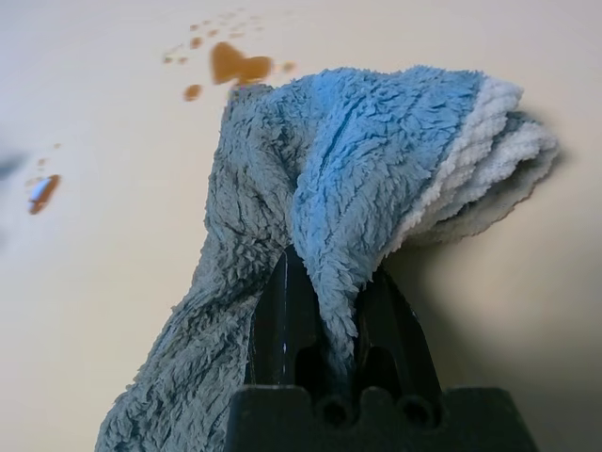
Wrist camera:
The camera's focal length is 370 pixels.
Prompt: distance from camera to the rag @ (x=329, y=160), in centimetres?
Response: about 10.2 cm

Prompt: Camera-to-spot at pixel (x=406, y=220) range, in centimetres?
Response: about 9.7 cm

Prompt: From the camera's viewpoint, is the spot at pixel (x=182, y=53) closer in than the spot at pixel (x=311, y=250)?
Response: nope

